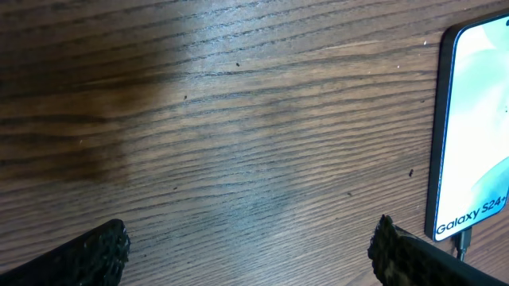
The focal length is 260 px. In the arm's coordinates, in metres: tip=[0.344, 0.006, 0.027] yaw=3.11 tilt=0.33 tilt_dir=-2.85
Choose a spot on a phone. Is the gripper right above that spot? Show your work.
Phone: at (469, 169)
Where the gripper would land: (229, 186)
Gap right in the picture ≈ 0.167 m
Gap up in the picture ≈ -0.013 m (measured parallel to the ground, though from here the point appears above the landing spot)
Picture right, in the arm's axes = (cos(yaw), sin(yaw)) = (cos(3.11), sin(3.11)) = (-1.000, 0.032)
Picture up, in the arm's axes = (-sin(yaw), cos(yaw)) = (-0.032, -1.000)
Move = gap right · picture right + gap up · picture up = 0.167 · (-1.000, 0.032) + (-0.013) · (-0.032, -1.000) = (-0.167, 0.018) m
New position = tip + move = (0.344, 0.006) + (-0.167, 0.018) = (0.177, 0.024) m
Length of the move = √((-0.167)² + 0.018²) = 0.168 m
Lined up (within 0.02 m)? 0.168 ≥ 0.02, so no
